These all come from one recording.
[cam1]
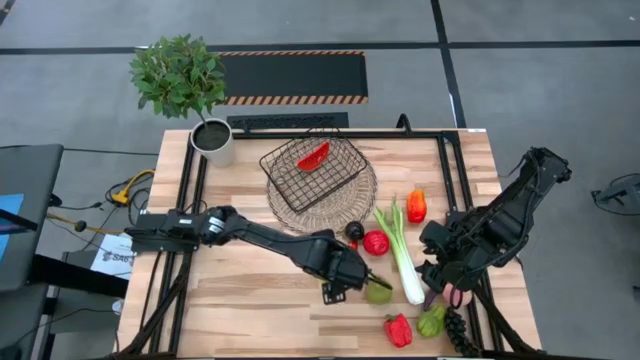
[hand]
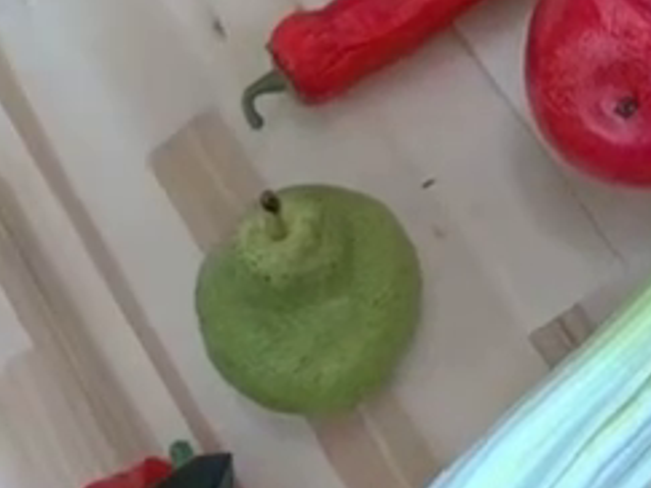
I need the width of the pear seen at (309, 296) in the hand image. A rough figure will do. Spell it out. eight centimetres
